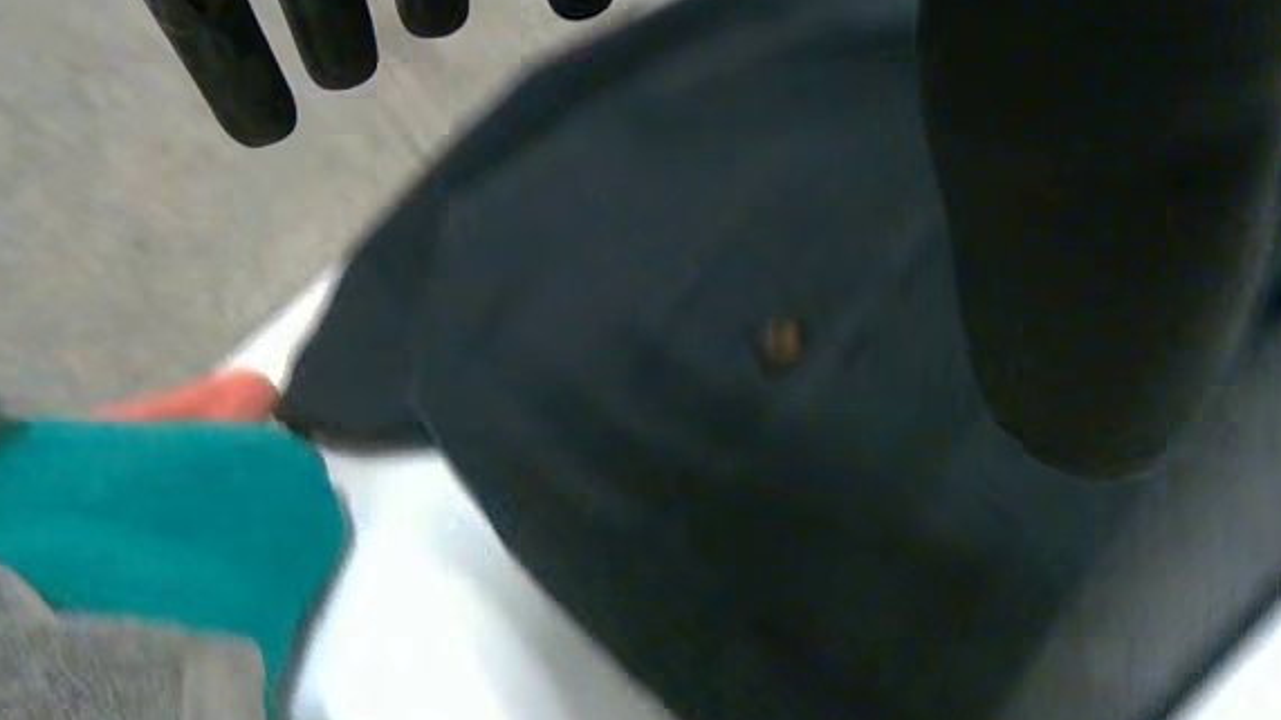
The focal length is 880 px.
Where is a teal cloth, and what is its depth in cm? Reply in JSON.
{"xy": [122, 525], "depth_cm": 27.5}
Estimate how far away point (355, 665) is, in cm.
27.4
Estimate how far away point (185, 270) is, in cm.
63.3
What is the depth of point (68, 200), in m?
0.589
